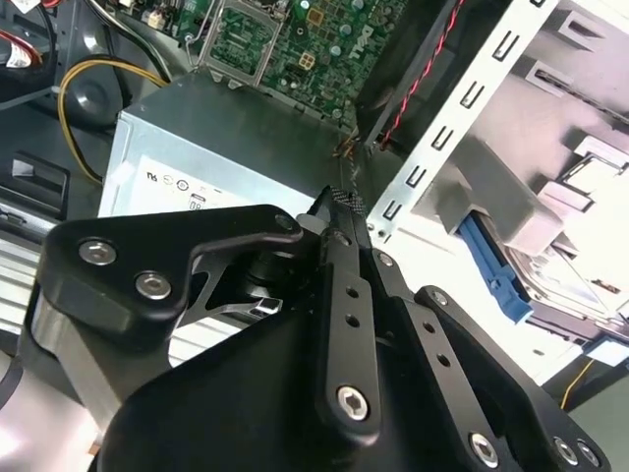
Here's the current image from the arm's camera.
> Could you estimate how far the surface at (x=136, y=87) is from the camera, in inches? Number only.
13.2
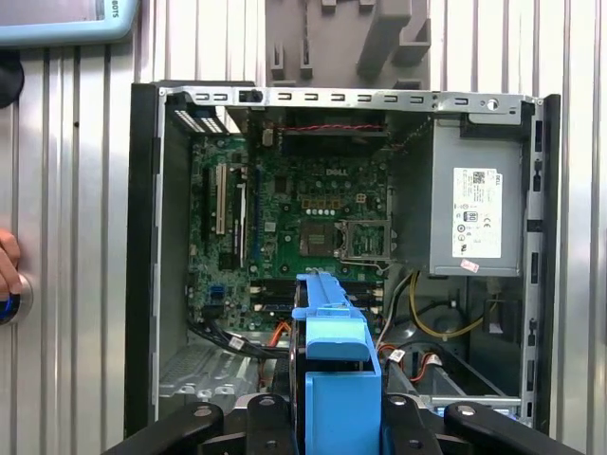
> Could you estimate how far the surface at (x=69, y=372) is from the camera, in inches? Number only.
19.3
